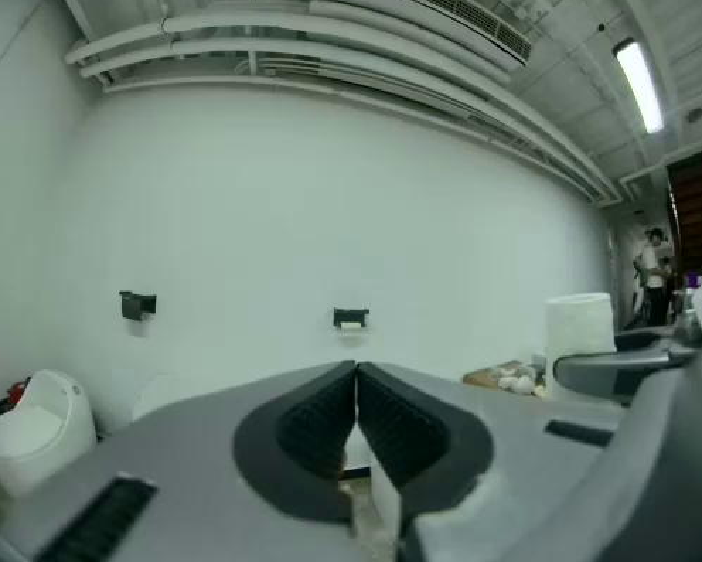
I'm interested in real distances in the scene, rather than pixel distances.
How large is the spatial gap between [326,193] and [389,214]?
0.399 meters

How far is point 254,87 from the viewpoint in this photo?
3.323 ft

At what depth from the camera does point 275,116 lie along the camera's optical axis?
105.8 centimetres

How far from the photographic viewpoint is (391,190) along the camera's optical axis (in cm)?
123.1

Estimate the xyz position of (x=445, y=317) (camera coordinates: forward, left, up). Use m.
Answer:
(1.307, -0.604, -0.247)

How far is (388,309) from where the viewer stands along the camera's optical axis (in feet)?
3.967

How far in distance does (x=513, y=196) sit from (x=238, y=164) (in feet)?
7.145

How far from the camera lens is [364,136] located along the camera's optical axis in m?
1.196

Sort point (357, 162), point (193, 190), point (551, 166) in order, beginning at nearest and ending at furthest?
point (193, 190) < point (357, 162) < point (551, 166)

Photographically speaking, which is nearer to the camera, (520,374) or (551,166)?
(520,374)

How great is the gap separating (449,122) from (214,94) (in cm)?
170.1

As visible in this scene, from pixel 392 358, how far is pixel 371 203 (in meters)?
0.928

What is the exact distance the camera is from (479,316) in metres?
1.385

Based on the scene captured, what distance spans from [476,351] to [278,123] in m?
2.026

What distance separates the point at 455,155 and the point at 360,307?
1372mm

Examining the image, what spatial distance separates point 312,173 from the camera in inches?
43.86

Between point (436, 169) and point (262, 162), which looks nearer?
point (262, 162)

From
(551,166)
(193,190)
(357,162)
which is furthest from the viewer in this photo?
(551,166)

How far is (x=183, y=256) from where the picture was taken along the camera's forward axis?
3.106 feet

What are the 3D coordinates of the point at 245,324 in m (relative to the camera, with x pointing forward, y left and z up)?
(1.027, 0.532, -0.229)

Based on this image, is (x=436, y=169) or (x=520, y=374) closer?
(x=520, y=374)

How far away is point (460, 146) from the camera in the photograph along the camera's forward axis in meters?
1.399

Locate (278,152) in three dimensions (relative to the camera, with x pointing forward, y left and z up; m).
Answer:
(1.067, 0.431, 0.734)
